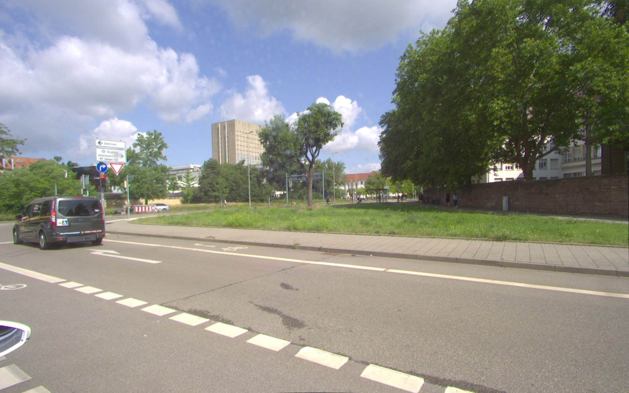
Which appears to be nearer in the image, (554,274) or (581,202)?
(554,274)

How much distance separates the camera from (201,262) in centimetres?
845

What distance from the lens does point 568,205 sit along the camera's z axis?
793 inches

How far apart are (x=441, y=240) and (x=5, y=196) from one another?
59.0 meters

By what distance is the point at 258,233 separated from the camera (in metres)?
14.3

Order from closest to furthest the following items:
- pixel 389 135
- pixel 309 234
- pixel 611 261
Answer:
pixel 611 261 < pixel 309 234 < pixel 389 135

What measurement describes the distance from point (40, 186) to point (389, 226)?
51827 millimetres

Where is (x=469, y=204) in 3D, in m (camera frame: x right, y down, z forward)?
(16.01, 0.22, 33.21)

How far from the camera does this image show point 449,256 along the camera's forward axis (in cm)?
825

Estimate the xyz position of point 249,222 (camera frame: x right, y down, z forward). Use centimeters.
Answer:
(-332, 97, 1628)

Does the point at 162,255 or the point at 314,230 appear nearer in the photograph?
the point at 162,255

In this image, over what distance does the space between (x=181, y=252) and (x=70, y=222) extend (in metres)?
4.53

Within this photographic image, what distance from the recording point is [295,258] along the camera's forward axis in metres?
8.94

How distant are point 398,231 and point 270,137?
2267cm

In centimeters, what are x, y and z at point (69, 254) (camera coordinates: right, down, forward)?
(-745, 152, 978)

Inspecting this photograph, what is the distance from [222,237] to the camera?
1329 centimetres

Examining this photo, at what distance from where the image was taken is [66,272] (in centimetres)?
718

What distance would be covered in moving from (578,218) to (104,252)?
22971 millimetres

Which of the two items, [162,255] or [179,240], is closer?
[162,255]

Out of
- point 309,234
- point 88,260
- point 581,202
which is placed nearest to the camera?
point 88,260

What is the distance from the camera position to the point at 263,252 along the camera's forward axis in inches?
393

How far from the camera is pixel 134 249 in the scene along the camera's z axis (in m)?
11.0

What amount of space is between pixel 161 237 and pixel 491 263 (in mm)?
13340
